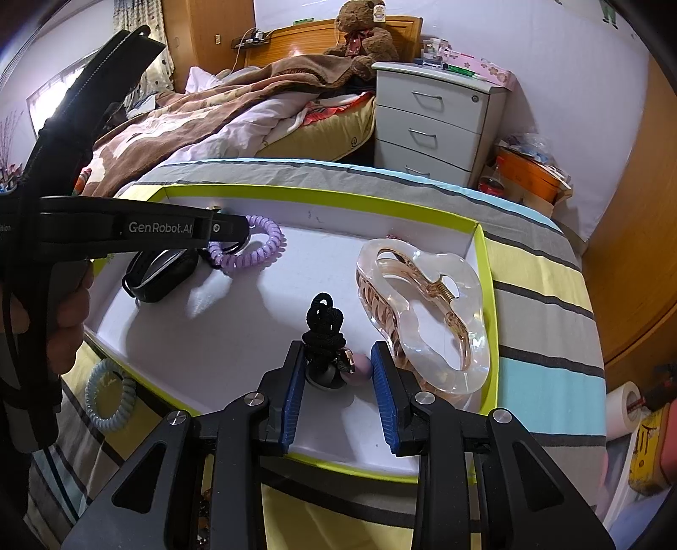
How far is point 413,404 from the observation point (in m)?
0.07

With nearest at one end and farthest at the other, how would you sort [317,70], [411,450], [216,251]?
[411,450]
[216,251]
[317,70]

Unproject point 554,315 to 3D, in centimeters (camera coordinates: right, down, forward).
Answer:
(15.8, 2.3, 13.9)

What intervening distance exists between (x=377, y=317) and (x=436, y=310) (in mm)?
42

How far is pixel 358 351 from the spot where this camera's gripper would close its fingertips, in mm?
12

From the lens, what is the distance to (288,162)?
268 millimetres

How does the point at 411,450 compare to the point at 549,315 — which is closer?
the point at 411,450

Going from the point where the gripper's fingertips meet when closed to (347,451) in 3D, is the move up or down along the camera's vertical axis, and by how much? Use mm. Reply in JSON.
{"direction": "down", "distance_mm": 41}

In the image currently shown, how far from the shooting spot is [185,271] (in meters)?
0.16

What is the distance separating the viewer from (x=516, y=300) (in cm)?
15.0

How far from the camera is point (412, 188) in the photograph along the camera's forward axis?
0.750 ft

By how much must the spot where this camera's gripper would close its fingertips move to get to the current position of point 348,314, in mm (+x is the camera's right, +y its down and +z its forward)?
(5, -19, 19)

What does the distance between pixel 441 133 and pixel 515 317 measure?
0.77 m

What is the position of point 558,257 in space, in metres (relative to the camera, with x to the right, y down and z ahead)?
(0.202, -0.024, 0.173)

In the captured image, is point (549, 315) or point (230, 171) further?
point (230, 171)

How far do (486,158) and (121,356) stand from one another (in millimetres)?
1137

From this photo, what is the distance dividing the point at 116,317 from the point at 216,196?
13.0cm

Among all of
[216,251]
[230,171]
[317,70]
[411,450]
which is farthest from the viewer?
[317,70]

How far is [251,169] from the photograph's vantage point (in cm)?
26.4

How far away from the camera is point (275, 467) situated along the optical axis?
98mm

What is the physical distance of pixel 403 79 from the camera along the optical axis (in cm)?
62.2

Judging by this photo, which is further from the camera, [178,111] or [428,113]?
[178,111]

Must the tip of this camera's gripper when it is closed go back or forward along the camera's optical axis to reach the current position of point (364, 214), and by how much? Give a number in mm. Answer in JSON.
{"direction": "forward", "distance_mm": 45}

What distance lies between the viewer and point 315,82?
0.71 m

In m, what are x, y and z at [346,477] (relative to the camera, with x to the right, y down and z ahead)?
(0.004, 0.088, 0.095)

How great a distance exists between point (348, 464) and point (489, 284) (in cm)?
11.2

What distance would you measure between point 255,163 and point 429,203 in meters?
0.20
